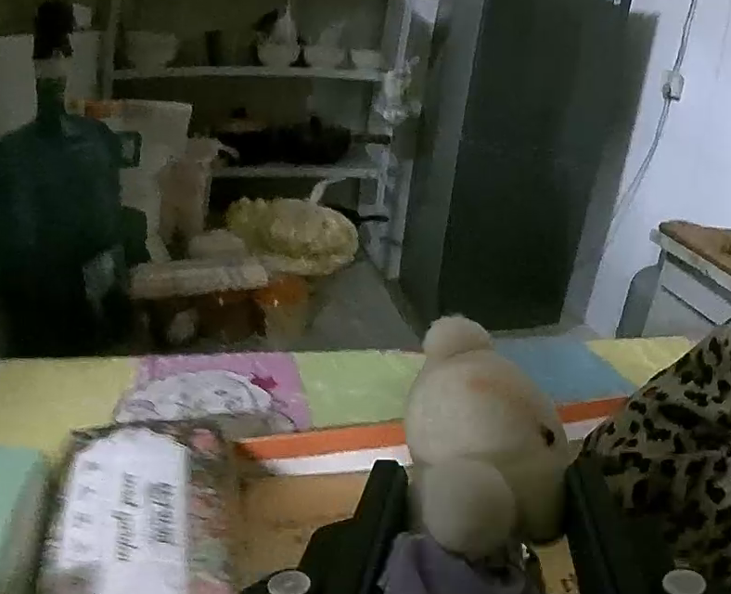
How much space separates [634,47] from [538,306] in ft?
3.722

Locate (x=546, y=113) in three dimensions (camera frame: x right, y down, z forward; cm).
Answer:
(60.2, -64.2, 182.3)

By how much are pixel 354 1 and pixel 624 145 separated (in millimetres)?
1184

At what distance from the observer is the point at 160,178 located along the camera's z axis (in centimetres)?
124.0

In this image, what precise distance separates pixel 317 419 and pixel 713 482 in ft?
0.913

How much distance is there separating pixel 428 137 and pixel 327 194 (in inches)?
17.14

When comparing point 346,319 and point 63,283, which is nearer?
point 63,283

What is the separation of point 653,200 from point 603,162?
27.3 centimetres

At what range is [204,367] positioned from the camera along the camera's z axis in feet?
1.350

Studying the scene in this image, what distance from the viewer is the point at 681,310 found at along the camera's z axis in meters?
1.115

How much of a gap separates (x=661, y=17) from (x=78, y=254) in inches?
80.03

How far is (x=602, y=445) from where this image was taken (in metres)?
0.142

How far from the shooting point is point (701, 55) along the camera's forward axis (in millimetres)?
1575

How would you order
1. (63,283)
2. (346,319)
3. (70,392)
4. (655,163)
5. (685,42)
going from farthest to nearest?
(655,163), (685,42), (346,319), (63,283), (70,392)

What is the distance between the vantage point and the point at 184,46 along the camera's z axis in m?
1.806

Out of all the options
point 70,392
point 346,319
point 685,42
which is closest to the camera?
point 70,392

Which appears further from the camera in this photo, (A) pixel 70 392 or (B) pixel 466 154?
(B) pixel 466 154

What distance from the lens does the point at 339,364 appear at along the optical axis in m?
0.432

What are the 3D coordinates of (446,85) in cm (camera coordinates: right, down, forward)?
(26.2, -74.8, 190.5)

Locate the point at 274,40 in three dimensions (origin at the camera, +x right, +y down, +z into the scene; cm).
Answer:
(-33.2, -83.3, 172.6)

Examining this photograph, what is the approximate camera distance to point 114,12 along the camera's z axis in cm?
153.2

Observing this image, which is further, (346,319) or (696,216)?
(696,216)

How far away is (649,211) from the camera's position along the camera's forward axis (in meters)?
1.910
